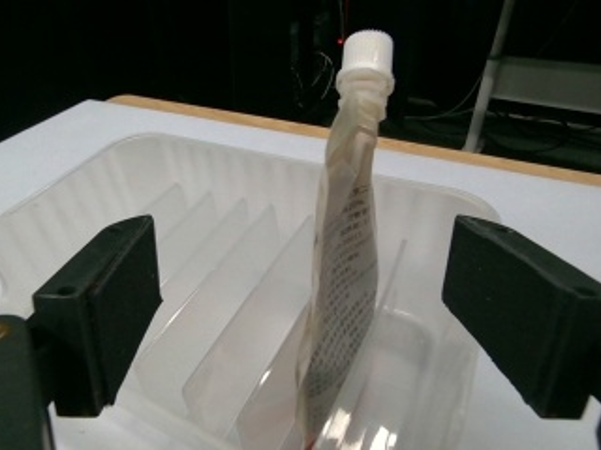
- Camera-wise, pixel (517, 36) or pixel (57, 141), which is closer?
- Pixel (57, 141)
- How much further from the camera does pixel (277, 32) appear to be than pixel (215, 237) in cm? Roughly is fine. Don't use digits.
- One hundred twenty-seven centimetres
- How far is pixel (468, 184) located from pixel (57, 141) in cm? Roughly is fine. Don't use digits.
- Forty-six centimetres
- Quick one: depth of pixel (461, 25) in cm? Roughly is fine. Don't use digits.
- One hundred seventy-one centimetres
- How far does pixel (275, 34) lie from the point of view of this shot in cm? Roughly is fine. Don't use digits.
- One hundred fifty-one centimetres
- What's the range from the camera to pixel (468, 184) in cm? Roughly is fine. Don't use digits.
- Thirty-seven centimetres
